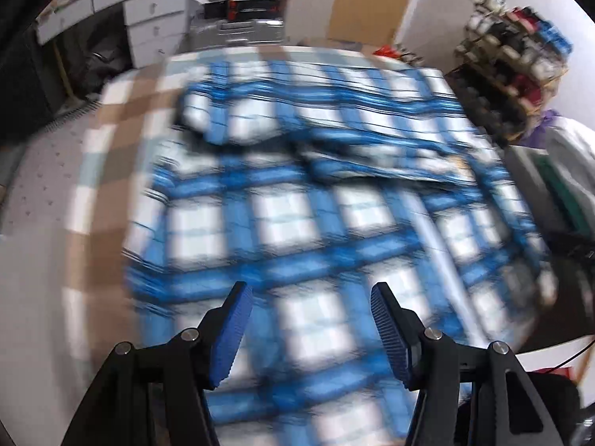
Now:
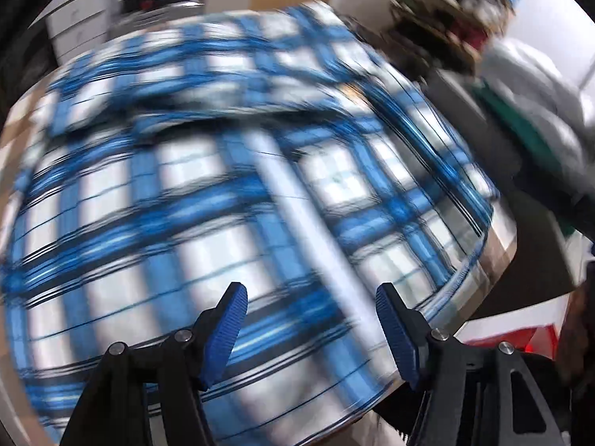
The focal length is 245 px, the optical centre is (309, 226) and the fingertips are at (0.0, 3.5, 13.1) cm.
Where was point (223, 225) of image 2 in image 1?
[398, 265]
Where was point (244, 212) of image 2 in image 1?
[410, 257]
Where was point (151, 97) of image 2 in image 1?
[329, 141]
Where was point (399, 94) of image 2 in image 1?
[494, 170]
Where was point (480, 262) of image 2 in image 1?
[535, 307]
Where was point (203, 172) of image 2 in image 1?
[377, 220]
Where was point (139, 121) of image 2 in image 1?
[320, 161]
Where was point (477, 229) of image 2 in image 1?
[536, 282]
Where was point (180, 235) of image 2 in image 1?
[366, 269]
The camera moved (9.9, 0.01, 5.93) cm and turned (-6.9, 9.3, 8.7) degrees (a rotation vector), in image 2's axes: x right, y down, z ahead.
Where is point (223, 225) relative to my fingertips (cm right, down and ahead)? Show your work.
In image 1: (398, 265)
Lens distortion: too large to triangulate
Depth ≈ 14.7 cm
Right of the camera ≈ -5.4 cm
Down from the camera ≈ 0.0 cm
From the fingertips = (right, down, depth) − fingertips = (-5.4, 0.0, 14.7) − (0.0, 3.5, 13.1) = (-5.4, -3.5, 1.6) cm
Is that point where the fingertips would close? no
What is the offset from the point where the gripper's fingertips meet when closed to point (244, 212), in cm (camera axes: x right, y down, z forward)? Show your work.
In image 1: (410, 257)
Lens distortion: too large to triangulate
Depth ≈ 15.4 cm
Right of the camera = (x − centre x) × depth ÷ focal length = (244 − 309) × 15.4 ÷ 245 = -4.1 cm
Down from the camera = (y − centre y) × depth ÷ focal length = (212 − 226) × 15.4 ÷ 245 = -0.9 cm
From the fingertips = (right, down, depth) − fingertips = (-4.1, -0.9, 15.4) − (0.0, 3.5, 13.1) = (-4.1, -4.4, 2.3) cm
Is that point where the fingertips would close? no
